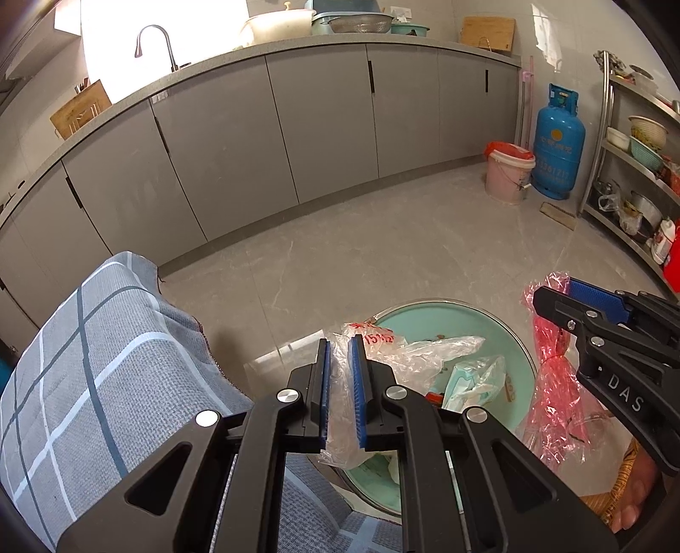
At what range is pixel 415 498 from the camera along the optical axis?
0.129 feet

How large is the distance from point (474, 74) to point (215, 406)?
1.670 meters

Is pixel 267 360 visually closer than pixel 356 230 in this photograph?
Yes

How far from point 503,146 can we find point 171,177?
149.8 centimetres

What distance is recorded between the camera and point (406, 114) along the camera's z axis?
100.8 cm

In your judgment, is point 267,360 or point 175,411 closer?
point 175,411

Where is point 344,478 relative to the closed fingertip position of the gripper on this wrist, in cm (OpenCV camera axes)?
(0.7, 12.9, 3.9)

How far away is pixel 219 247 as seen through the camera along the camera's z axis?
1.063 meters

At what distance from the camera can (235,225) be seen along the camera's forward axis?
1027 mm

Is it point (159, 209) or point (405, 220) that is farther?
point (405, 220)

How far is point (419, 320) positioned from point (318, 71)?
95.5 cm

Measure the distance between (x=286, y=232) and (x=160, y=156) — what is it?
2.031 feet

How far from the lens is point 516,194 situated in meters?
1.030

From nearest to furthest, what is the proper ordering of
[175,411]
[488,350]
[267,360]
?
[175,411]
[488,350]
[267,360]

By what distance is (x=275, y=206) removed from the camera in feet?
3.477

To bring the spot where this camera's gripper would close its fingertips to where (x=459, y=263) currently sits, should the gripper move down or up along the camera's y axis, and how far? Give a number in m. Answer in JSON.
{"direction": "up", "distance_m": 0.088}

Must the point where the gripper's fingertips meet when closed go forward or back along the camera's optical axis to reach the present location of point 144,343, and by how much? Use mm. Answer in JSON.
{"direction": "forward", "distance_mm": 32}

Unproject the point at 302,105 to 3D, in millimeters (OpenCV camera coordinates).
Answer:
(-130, -649, 819)

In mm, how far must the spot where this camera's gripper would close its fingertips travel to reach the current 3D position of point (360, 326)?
28

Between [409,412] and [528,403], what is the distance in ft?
0.767

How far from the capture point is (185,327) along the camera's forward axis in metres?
0.249

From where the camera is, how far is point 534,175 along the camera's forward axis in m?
1.125

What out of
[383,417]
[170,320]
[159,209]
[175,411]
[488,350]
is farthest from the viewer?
[159,209]

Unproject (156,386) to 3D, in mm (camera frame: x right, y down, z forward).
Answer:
(-123, 73, 136)

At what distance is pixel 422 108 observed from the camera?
1.010m

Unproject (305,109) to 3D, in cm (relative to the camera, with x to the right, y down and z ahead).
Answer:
(-12.0, -63.9, 83.6)

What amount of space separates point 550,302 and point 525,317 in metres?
0.726
